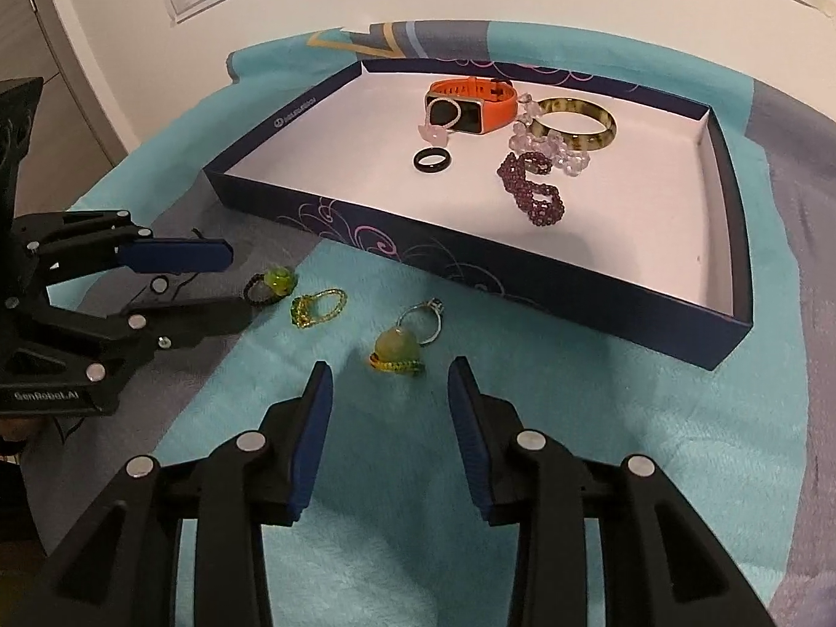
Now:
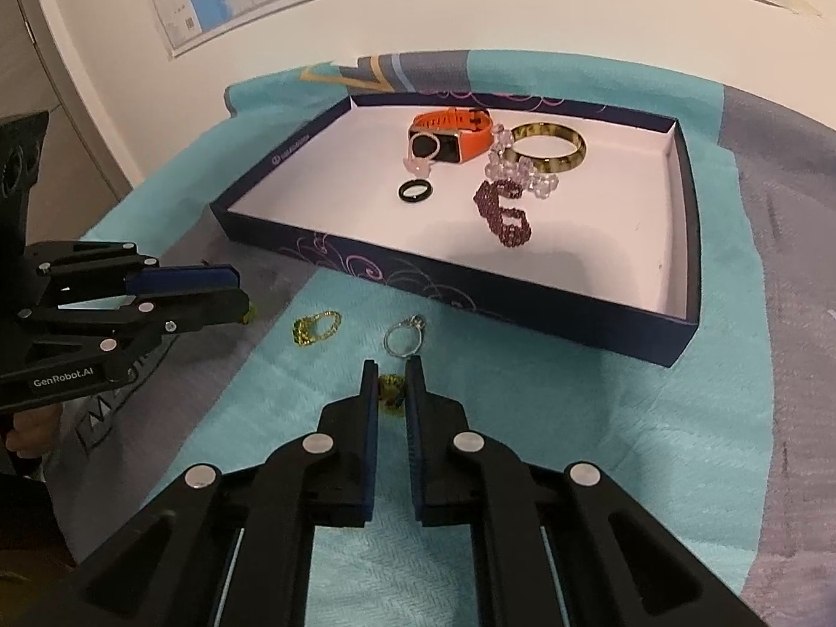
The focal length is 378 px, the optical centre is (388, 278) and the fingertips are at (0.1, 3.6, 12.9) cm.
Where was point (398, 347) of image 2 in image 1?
[414, 335]
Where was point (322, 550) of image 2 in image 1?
[319, 569]
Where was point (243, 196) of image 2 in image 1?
[241, 160]
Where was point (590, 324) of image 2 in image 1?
[631, 317]
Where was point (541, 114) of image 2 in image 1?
[568, 89]
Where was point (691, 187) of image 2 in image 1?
[732, 178]
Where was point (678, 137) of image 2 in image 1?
[712, 125]
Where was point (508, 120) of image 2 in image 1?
[534, 92]
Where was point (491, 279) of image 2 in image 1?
[524, 258]
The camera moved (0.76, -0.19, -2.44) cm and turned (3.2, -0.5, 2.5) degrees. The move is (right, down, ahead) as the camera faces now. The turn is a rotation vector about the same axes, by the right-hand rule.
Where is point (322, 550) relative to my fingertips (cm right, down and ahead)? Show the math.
Match in image 1: (319, 569)
Lens distortion: too large to triangulate
Estimated depth: about 11.4 cm
Right of the camera: about -2.5 cm
Down from the camera: about 10.3 cm
Offset = (right, down, depth) - fingertips = (-2.5, 10.3, 11.4) - (0.1, 3.6, 12.9) = (-2.6, 6.7, -1.5) cm
Between the fingers? no
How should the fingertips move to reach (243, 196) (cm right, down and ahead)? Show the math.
Match in image 1: (241, 160)
Lens distortion: too large to triangulate
Estimated depth: about 27.3 cm
Right of the camera: about -11.2 cm
Down from the camera: about -6.4 cm
Offset = (right, down, depth) - fingertips = (-11.2, -6.4, 27.3) - (0.1, 3.6, 12.9) = (-11.3, -10.0, 14.4) cm
Between the fingers? no
